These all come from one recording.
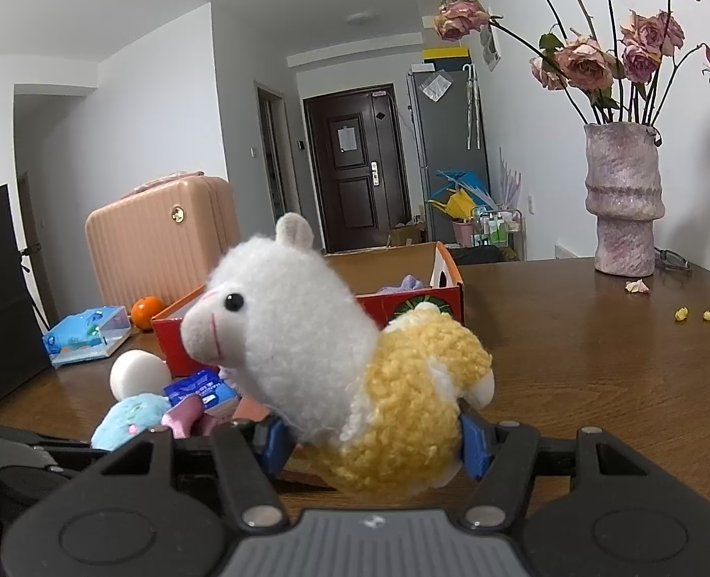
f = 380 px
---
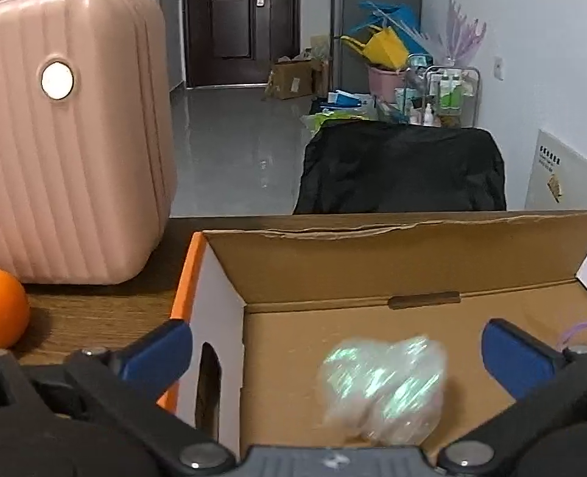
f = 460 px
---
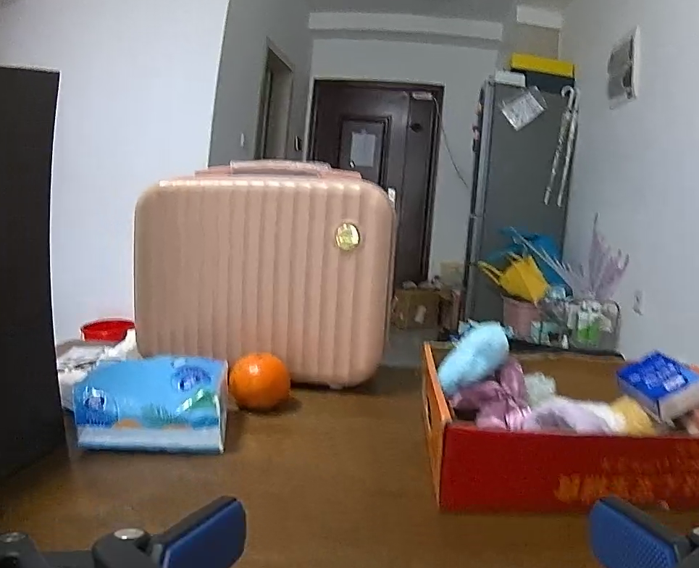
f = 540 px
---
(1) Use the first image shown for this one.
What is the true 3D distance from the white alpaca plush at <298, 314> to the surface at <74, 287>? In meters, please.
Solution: Roughly 4.48 m.
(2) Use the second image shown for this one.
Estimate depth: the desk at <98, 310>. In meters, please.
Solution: The desk at <98, 310> sits about 0.34 m away.
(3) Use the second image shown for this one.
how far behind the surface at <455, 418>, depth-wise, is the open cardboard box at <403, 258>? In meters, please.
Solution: Approximately 0.08 m.
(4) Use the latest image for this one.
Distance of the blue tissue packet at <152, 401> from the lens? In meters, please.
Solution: 0.43 m.
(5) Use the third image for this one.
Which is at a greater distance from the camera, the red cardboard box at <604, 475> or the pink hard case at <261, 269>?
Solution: The pink hard case, I'd say.
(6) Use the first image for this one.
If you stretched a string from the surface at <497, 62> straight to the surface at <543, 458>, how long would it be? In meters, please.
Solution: It comes to 2.40 m.
